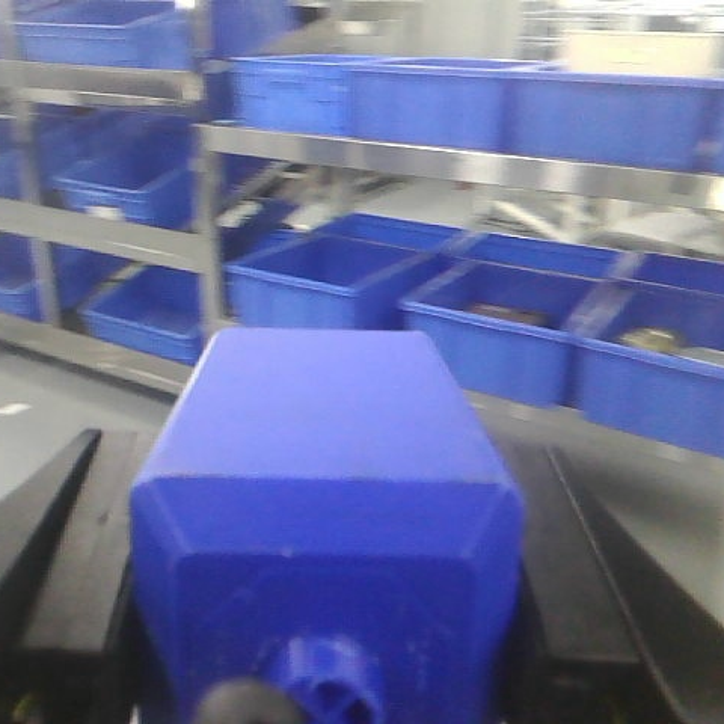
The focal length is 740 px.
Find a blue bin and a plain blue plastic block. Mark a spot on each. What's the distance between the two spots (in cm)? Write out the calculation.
Blue bin: pixel (148, 315), depth ≈ 243.0 cm
Plain blue plastic block: pixel (326, 506), depth ≈ 8.0 cm
Offset across the image ≈ 52.2 cm
Depth offset = 243.0 - 8.0 = 235.0 cm
Total distance = √(offset across the image² + depth offset²) = √(52.2² + 235.0²) = 240.7 cm
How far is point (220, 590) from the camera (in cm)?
7.8
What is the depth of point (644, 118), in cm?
136.3
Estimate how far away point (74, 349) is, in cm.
243.3
